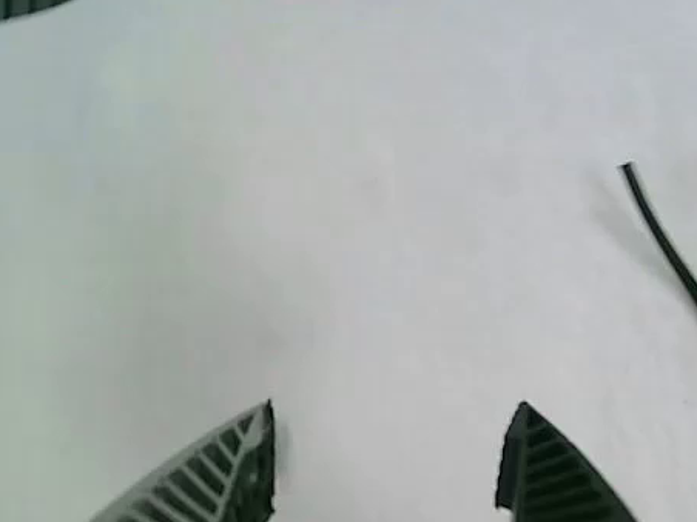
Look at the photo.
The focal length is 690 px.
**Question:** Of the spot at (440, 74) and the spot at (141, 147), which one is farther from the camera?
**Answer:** spot at (141, 147)

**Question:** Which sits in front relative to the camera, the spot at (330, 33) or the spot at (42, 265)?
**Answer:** spot at (330, 33)

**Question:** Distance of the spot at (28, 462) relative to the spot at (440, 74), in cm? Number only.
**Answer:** 29.4

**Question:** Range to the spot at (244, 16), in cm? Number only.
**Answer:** 35.7

